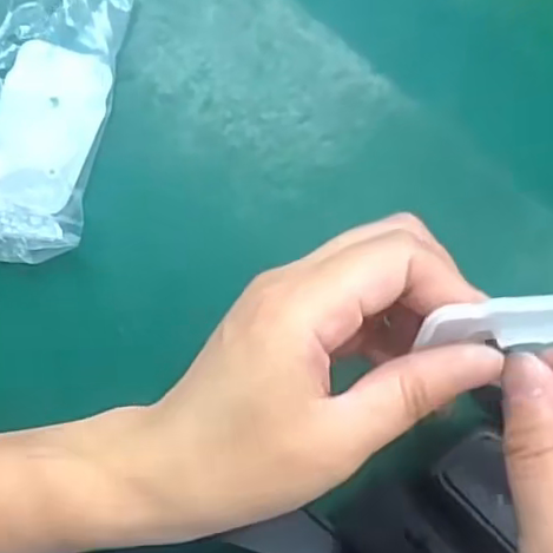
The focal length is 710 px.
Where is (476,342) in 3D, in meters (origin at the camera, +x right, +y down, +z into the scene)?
(0.057, 0.021, 0.228)

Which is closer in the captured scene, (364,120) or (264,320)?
(264,320)

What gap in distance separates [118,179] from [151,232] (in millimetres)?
27

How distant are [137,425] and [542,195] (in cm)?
21.1

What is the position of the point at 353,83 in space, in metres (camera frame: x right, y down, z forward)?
(0.030, -0.082, 0.330)

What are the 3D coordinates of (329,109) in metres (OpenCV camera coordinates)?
(0.020, -0.071, 0.328)

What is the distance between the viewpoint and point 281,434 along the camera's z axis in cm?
20.4

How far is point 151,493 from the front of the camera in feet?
0.68

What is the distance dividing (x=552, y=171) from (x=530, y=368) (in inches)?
5.64

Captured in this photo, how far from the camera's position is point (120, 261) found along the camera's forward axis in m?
0.32

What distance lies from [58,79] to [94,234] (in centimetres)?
7.0

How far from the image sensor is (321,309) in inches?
8.03

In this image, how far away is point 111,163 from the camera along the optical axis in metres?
0.31

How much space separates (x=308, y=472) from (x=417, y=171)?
16.8 cm

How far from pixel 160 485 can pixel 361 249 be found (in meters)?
0.09

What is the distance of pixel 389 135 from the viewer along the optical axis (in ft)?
1.09

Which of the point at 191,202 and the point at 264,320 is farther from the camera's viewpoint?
the point at 191,202

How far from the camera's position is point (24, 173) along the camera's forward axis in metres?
0.30

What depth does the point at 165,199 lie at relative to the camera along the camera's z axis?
0.32m

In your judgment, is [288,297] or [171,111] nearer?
[288,297]

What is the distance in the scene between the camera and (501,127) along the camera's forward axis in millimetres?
340
